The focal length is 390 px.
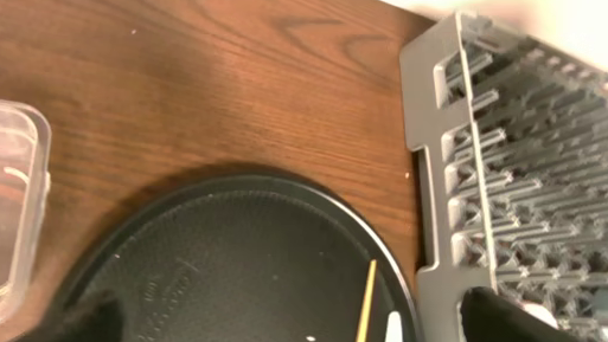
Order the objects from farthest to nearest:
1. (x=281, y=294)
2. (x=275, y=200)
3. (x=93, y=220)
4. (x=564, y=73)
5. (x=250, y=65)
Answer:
(x=564, y=73) → (x=250, y=65) → (x=275, y=200) → (x=281, y=294) → (x=93, y=220)

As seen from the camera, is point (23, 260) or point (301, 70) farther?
point (301, 70)

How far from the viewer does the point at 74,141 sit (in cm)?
33.1

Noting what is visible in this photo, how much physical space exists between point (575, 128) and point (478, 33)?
8.81 inches

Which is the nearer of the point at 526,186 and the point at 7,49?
the point at 7,49

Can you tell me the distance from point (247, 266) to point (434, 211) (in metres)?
0.226

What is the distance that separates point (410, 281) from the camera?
45.3cm

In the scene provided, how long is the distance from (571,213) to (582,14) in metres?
0.315

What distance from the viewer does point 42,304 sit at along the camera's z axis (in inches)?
11.34

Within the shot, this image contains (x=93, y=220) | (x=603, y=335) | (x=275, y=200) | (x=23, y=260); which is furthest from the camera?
(x=603, y=335)

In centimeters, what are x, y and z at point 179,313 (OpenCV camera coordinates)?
(-10.8, 12.3, 32.9)

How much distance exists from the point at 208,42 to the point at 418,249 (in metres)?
0.345

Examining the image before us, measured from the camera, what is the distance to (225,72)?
421 millimetres

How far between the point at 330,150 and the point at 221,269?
18.6cm

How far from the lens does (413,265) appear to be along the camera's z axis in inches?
18.13

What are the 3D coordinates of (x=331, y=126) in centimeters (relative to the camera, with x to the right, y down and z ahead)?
(3.2, -5.4, 46.6)

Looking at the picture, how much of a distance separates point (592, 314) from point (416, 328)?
1.064 ft

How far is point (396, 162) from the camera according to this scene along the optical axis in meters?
0.496

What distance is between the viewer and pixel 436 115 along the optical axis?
47.6cm

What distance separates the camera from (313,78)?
1.557 ft

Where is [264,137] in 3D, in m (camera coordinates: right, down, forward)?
(-0.043, -0.036, 0.420)

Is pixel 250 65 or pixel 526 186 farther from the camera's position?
pixel 526 186

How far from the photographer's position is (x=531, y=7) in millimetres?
598
